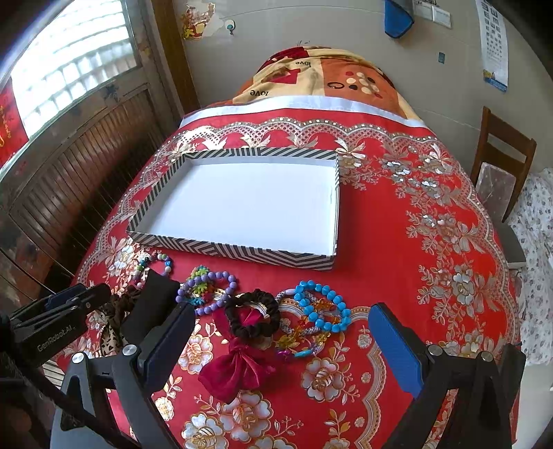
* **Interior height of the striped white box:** 3.5 cm
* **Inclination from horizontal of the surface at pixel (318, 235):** 1°
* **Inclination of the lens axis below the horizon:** 49°
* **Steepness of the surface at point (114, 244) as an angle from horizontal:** 0°
